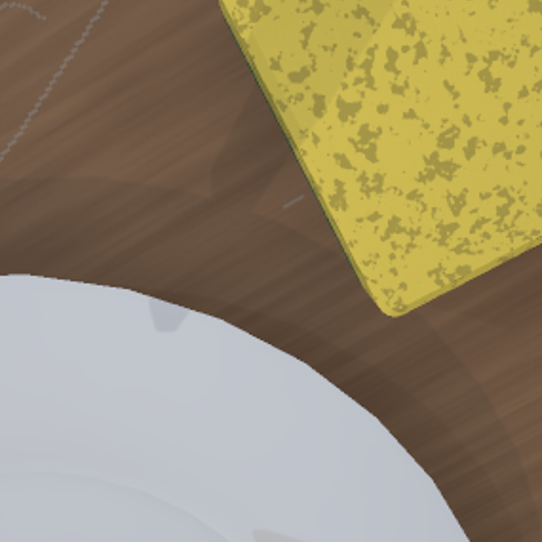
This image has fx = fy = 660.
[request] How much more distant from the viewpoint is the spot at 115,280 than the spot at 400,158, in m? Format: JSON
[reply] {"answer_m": 0.033}
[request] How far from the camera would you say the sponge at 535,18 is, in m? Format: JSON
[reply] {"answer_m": 0.119}
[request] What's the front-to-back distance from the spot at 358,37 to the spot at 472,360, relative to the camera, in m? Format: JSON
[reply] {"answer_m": 0.042}
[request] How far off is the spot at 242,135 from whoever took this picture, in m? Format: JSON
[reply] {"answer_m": 0.151}
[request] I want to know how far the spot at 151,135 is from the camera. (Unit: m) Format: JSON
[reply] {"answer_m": 0.151}
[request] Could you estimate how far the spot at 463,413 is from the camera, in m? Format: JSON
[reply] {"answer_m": 0.163}
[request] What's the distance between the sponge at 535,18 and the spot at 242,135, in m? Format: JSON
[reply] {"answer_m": 0.064}
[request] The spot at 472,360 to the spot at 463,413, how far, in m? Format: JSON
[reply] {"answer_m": 0.014}
